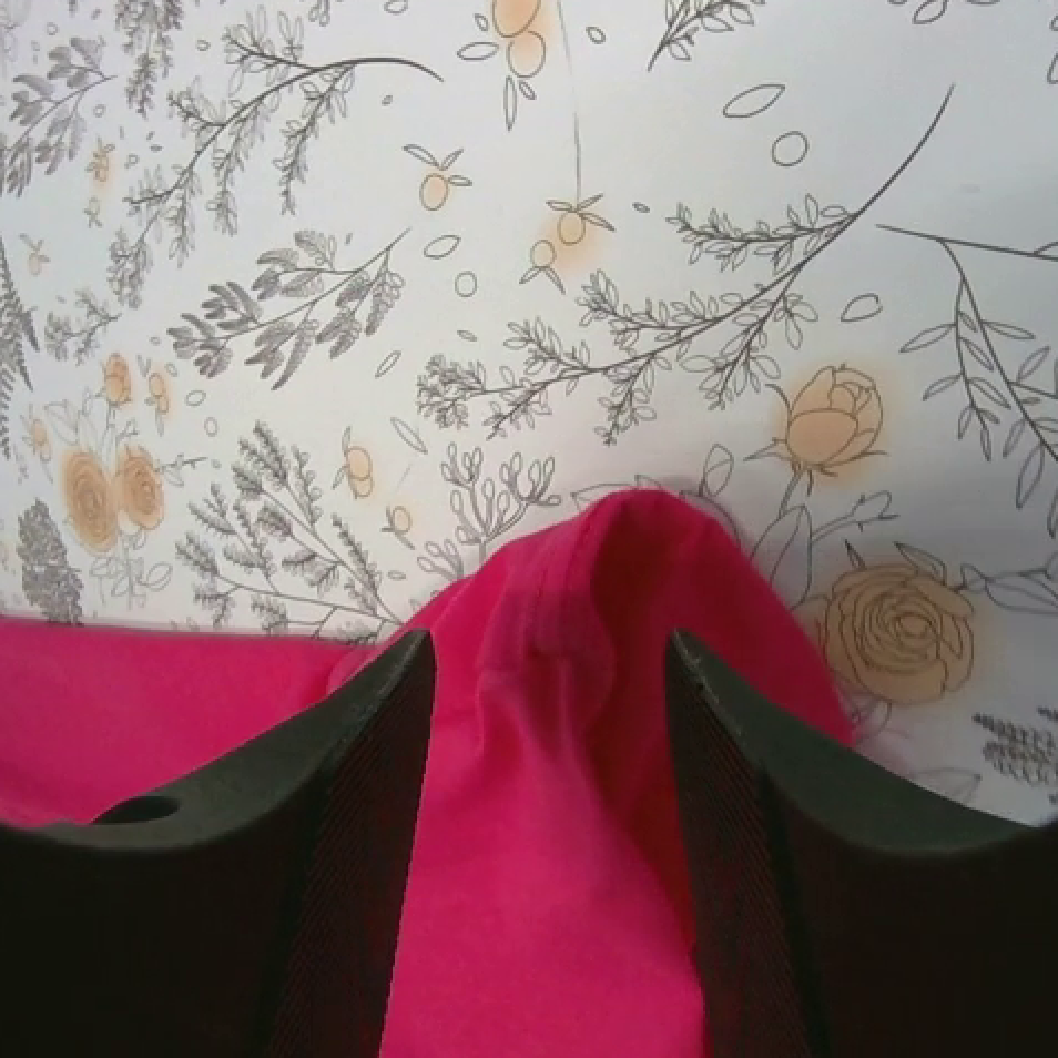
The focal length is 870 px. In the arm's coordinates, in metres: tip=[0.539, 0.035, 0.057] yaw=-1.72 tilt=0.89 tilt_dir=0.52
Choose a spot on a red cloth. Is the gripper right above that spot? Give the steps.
Red cloth: at (546, 919)
Spot straight below the gripper: (598, 625)
Offset right in the picture ≈ -0.018 m
Offset up in the picture ≈ -0.075 m
Picture right, in the arm's axes = (cos(yaw), sin(yaw)) = (cos(-1.72), sin(-1.72)) = (-0.149, -0.989)
Picture up, in the arm's axes = (-sin(yaw), cos(yaw)) = (0.989, -0.149)
Move = offset right * picture right + offset up * picture up = -0.018 * (-0.149, -0.989) + (-0.075) * (0.989, -0.149) = (-0.071, 0.029) m
Goal = tip + move = (0.539, 0.035) + (-0.071, 0.029) = (0.468, 0.064) m
Distance to move = sqrt((-0.071)^2 + 0.029^2) = 0.077 m
Lined up (within 0.02 m)? 0.077 >= 0.02, so no
